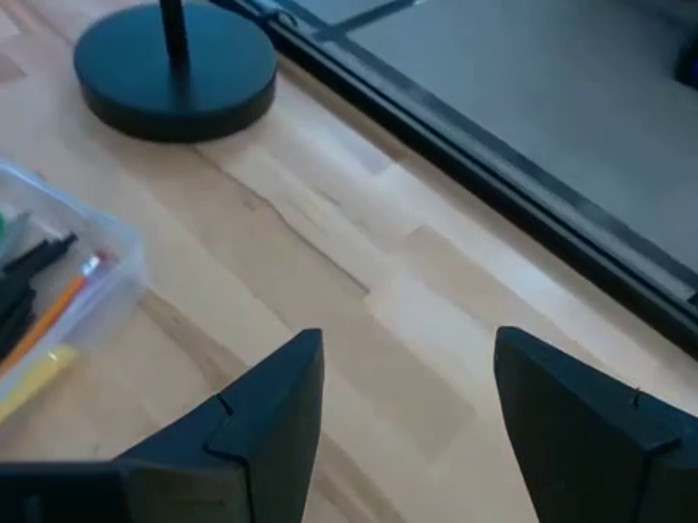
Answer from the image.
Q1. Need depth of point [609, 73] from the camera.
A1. It's 220.0 centimetres away.

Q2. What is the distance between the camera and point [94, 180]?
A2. Approximately 36.0 centimetres.

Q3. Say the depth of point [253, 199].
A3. Roughly 36.9 centimetres from the viewpoint.

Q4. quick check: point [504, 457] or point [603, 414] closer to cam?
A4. Closer: point [603, 414]

